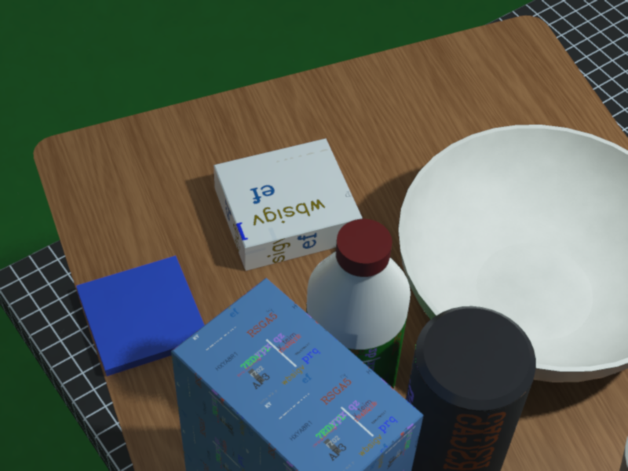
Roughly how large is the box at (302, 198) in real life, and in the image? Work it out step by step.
Real size ~ 8.7 cm
Edges: (226, 218), (347, 187)
Size in pixels = sqrt((347 - 226)**2 + (218 - 187)**2) = 125 px
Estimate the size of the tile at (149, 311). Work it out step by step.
Real size ~ 7.0 cm
Edges: (91, 331), (192, 297)
Size in pixels = sqrt((192 - 91)**2 + (331 - 297)**2) = 107 px
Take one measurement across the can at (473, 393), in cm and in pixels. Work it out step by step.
Real size ~ 6.3 cm
Edges: (409, 381), (523, 403)
Size in pixels = sqrt((523 - 409)**2 + (403 - 381)**2) = 116 px
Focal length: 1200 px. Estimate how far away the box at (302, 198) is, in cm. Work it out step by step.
Depth = focal length * real size / size in pixels = 1200 * 8.7 / 125 = 83.5 cm
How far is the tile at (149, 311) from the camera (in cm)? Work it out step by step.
Depth = focal length * real size / size in pixels = 1200 * 7.0 / 107 = 78.5 cm
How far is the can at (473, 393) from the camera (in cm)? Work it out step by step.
Depth = focal length * real size / size in pixels = 1200 * 6.3 / 116 = 65.2 cm
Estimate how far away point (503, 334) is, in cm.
65.6
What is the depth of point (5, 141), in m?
2.042
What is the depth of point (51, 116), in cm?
208.0
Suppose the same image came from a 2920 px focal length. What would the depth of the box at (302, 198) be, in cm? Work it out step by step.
Depth = focal length * real size / size in pixels = 2920 * 8.7 / 125 = 203.2 cm
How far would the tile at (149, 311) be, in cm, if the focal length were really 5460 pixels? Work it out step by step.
Depth = focal length * real size / size in pixels = 5460 * 7.0 / 107 = 357.2 cm
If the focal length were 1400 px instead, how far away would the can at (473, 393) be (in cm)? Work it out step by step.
Depth = focal length * real size / size in pixels = 1400 * 6.3 / 116 = 76.0 cm
